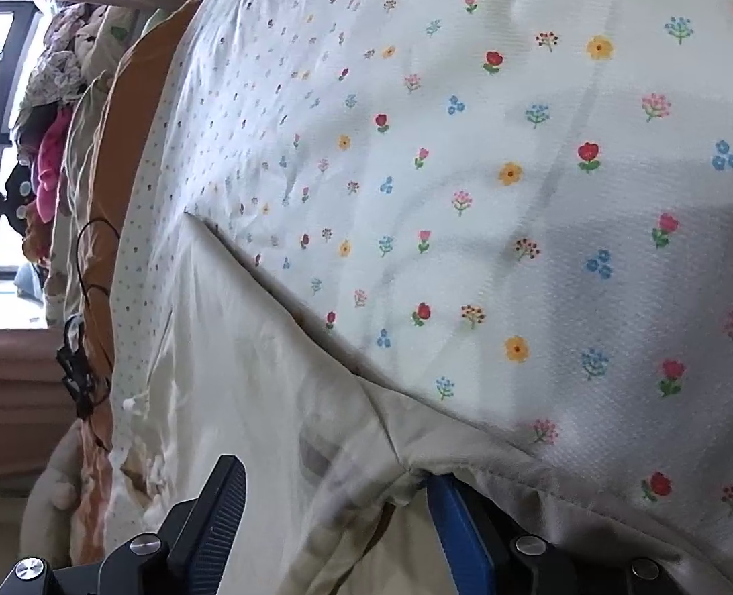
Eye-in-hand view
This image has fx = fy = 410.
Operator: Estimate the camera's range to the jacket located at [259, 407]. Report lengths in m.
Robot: about 0.188 metres
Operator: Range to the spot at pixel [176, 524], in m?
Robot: about 0.074 metres
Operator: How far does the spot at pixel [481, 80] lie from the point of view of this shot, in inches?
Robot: about 4.4 inches
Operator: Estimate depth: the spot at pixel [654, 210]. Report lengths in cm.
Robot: about 7.4 centimetres
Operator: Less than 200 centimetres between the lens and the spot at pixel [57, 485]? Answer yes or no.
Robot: yes
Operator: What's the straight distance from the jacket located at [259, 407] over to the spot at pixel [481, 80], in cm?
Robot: about 16.6 centimetres
